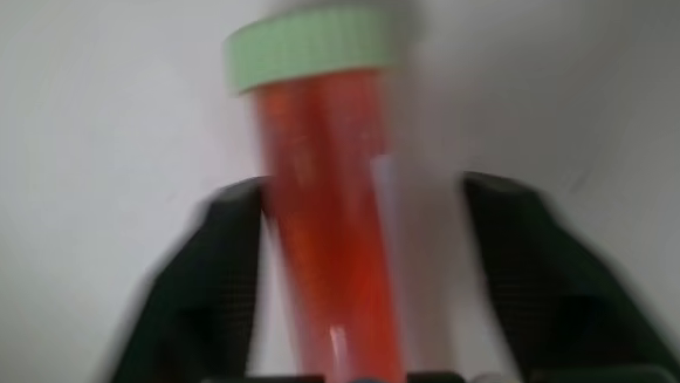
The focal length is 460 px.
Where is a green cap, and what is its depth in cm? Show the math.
Location: (325, 39)
Opposite edges: (227, 58), (389, 31)
Span in the image = sqrt((389 - 227)^2 + (58 - 31)^2) = 164 px
True span: about 3.5 cm
Distance = focal length * true span / span in the image = 460 * 3.5 / 164 = 9.8 cm
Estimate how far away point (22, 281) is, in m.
0.13
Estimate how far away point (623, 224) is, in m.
0.12
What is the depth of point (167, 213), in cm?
12.5
